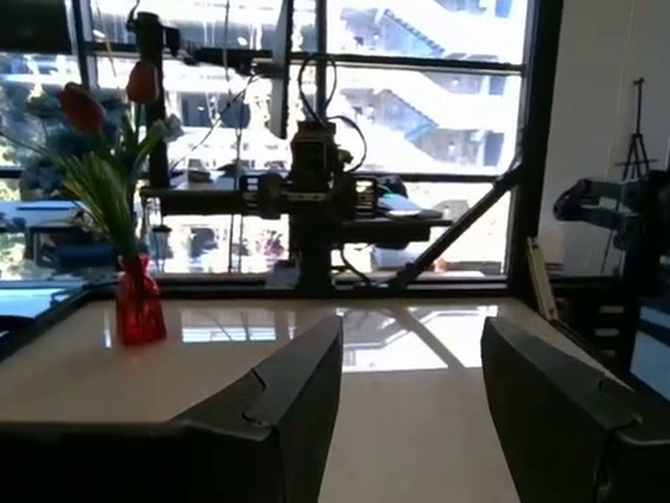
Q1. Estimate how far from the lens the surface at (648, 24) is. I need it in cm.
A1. Roughly 290.5 centimeters.

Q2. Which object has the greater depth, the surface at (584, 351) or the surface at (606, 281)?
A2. The surface at (606, 281).

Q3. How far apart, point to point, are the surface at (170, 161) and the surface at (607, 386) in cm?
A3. Roughly 122.2 centimeters.

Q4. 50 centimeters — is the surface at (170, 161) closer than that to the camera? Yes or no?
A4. No.

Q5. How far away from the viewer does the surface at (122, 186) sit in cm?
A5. Roughly 55.2 centimeters.

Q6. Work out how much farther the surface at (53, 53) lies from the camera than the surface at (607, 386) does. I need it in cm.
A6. Roughly 259.6 centimeters.

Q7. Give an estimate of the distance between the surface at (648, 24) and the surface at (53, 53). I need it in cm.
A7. Roughly 374.2 centimeters.

